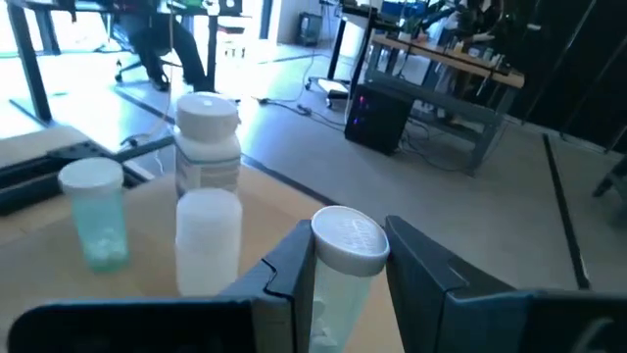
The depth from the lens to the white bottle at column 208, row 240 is 15.8 centimeters.
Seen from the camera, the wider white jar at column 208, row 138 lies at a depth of 20.5 centimeters.
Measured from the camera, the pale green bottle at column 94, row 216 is 16.8 centimeters away.
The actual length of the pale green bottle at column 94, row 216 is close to 6.7 centimeters.
